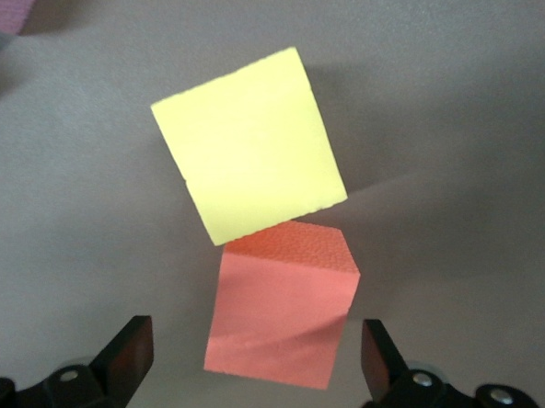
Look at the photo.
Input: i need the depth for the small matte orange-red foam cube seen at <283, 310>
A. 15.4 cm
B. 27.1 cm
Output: A. 15.4 cm
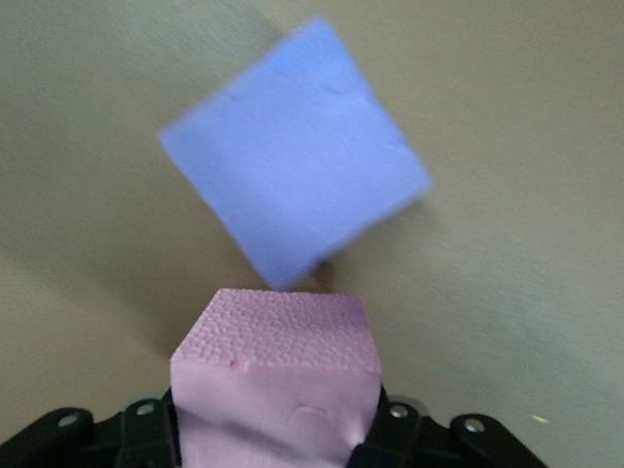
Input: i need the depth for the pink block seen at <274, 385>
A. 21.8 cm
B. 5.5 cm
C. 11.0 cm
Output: C. 11.0 cm
